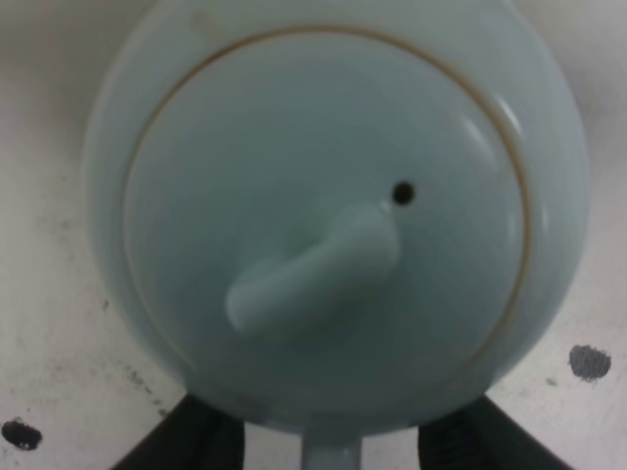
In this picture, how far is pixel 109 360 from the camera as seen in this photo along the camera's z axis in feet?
0.531

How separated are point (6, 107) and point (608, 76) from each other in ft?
0.453

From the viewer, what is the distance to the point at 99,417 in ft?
0.551

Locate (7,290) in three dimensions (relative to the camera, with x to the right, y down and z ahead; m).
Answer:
(-0.082, 0.013, 0.158)

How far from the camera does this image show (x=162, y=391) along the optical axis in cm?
16.4

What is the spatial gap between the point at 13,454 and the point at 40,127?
0.318 ft

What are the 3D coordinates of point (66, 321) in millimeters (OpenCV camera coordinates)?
(-67, 22, 159)

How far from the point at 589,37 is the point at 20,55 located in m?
0.127

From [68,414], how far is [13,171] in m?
0.069

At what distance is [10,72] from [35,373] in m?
0.080

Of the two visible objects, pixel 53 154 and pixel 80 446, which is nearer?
pixel 53 154

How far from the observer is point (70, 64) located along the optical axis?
13.9 centimetres

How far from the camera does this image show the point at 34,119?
0.143m

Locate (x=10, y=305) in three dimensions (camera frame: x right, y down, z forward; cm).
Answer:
(-8.2, 1.7, 15.9)

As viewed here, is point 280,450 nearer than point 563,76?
No

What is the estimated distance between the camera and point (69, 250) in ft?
0.502

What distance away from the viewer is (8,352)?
0.537 feet

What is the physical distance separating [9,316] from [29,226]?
0.027 meters

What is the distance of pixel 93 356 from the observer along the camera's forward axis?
162mm

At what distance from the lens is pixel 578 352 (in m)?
0.150
